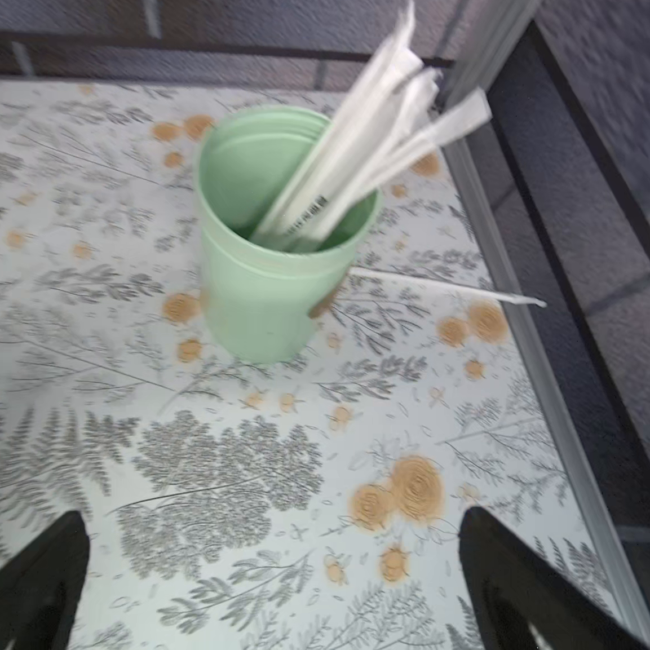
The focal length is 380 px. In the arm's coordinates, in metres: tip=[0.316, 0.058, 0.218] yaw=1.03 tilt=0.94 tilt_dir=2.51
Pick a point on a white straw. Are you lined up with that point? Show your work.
White straw: at (397, 277)
Spot straight below the gripper: (238, 525)
Offset right in the image ≈ 0.149 m
Offset up in the image ≈ 0.205 m
Image right, in the arm's axes = (cos(yaw), sin(yaw)) = (cos(1.03), sin(1.03)) = (0.515, 0.857)
Image up, in the arm's axes = (-sin(yaw), cos(yaw)) = (-0.857, 0.515)
Move = offset right * image right + offset up * image up = 0.149 * (0.515, 0.857) + 0.205 * (-0.857, 0.515) = (-0.099, 0.233) m
Target = tip + move = (0.316, 0.058) + (-0.099, 0.233) = (0.217, 0.291) m
Length of the move = sqrt((-0.099)^2 + 0.233^2) = 0.253 m
Lined up (within 0.02 m)? 0.253 >= 0.02, so no
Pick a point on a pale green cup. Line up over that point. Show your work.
Pale green cup: at (262, 287)
Spot straight below the gripper: (238, 525)
Offset right in the image ≈ 0.004 m
Offset up in the image ≈ 0.116 m
Image right, in the arm's axes = (cos(yaw), sin(yaw)) = (cos(1.03), sin(1.03)) = (0.515, 0.857)
Image up, in the arm's axes = (-sin(yaw), cos(yaw)) = (-0.857, 0.515)
Move = offset right * image right + offset up * image up = 0.004 * (0.515, 0.857) + 0.116 * (-0.857, 0.515) = (-0.097, 0.063) m
Target = tip + move = (0.316, 0.058) + (-0.097, 0.063) = (0.219, 0.121) m
Length of the move = sqrt((-0.097)^2 + 0.063^2) = 0.116 m
Already lined up (within 0.02 m)? 0.116 >= 0.02, so no
